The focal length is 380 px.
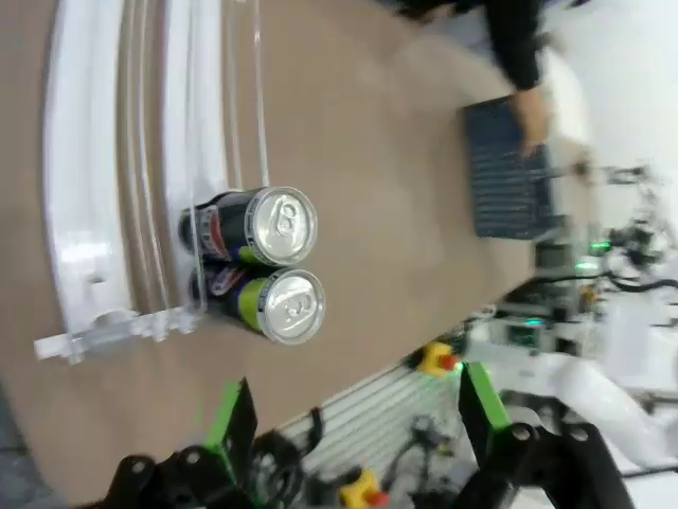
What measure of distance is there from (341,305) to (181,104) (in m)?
0.32

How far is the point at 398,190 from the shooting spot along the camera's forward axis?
22.95 inches

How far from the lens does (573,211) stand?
2110mm

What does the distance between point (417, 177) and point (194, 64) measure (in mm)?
401

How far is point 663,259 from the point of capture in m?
0.65

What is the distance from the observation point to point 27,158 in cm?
23.9

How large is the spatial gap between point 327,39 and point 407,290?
0.40 meters

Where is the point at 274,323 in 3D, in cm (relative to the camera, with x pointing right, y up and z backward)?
(-4.4, -4.3, -25.9)

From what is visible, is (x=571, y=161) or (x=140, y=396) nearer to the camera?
(x=140, y=396)

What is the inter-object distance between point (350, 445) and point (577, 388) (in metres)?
0.52

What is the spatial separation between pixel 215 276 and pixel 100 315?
0.369ft

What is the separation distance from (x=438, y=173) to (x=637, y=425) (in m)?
0.71

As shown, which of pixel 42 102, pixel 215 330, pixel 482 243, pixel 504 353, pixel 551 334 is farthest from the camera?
pixel 551 334

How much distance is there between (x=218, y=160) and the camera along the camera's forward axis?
0.37m

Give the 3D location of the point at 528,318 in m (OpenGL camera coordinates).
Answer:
(1.342, -0.412, -2.503)

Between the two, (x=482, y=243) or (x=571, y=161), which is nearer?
(x=482, y=243)

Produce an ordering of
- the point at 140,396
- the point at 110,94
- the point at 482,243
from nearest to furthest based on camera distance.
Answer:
1. the point at 110,94
2. the point at 140,396
3. the point at 482,243

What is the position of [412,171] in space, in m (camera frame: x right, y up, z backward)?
(0.118, 0.145, -0.607)

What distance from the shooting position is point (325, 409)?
26.70 inches

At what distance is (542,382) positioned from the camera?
818 mm

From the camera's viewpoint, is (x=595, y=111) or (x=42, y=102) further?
(x=595, y=111)

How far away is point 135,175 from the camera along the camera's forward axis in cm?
31.2

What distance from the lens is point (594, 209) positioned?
2661 millimetres
